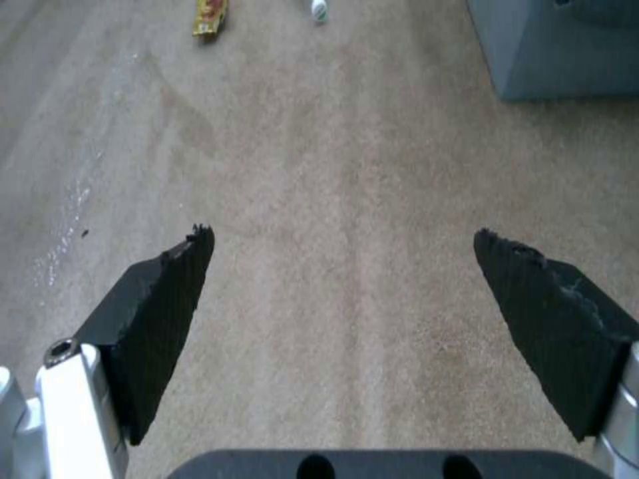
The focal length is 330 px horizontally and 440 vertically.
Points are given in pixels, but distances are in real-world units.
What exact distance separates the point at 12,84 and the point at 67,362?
0.95m

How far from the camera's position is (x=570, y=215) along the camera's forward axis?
429 mm

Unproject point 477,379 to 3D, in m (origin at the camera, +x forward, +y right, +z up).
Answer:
(0.356, 0.172, -0.115)

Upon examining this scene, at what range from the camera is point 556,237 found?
0.42 meters

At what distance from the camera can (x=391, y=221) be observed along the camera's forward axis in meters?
0.46

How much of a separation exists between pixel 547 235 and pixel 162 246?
534mm

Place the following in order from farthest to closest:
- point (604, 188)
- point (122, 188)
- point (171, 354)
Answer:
point (122, 188) → point (604, 188) → point (171, 354)

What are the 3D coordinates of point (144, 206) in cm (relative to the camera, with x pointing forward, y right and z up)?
(51.8, -28.3, 4.1)

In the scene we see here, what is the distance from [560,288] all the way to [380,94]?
1.744 ft

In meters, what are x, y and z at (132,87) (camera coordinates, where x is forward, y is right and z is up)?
(0.665, -0.389, 0.238)

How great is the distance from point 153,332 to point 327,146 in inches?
18.81

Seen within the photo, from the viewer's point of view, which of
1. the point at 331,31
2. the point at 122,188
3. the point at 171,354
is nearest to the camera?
the point at 171,354

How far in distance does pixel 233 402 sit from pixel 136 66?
0.61 meters

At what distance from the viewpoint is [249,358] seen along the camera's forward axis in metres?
0.39

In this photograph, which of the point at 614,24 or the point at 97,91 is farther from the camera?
the point at 97,91

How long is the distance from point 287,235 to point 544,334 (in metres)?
0.39

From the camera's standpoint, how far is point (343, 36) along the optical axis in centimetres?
66.2

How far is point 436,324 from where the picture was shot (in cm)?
38.6

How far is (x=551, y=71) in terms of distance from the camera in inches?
19.02

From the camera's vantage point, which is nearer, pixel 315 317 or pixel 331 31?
pixel 315 317

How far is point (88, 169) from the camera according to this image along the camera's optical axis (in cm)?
57.1

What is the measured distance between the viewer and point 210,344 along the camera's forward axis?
15.96 inches

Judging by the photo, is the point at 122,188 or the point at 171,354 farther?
the point at 122,188
